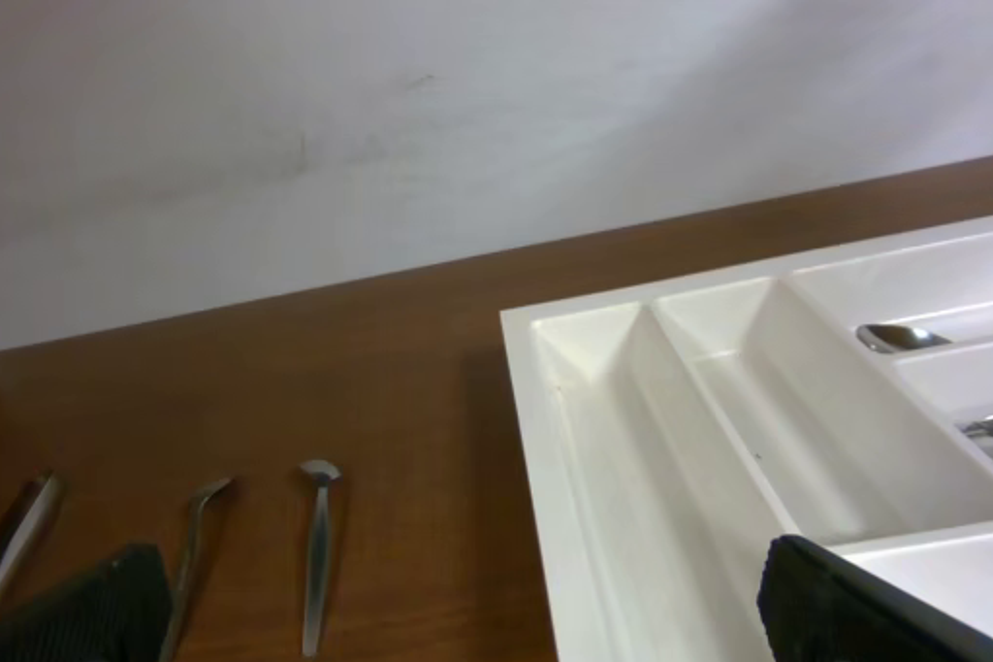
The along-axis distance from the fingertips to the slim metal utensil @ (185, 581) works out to 175mm.
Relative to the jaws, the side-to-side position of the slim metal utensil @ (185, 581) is 152mm to the left.
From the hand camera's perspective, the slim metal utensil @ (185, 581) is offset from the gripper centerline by 186mm down.
